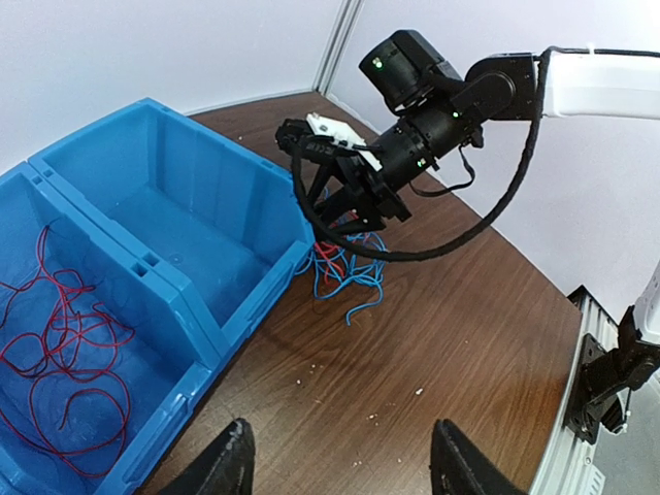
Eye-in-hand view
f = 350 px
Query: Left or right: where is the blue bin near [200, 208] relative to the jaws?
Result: left
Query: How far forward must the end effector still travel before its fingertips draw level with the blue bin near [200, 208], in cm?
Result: 29.0 cm
